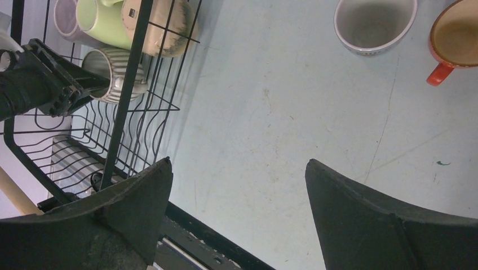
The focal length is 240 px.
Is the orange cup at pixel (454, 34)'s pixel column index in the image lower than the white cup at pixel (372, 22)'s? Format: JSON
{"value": "no"}
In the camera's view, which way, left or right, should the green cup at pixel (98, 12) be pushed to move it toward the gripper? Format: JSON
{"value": "right"}
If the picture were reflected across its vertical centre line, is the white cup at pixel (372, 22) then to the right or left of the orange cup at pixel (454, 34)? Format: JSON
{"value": "right"}
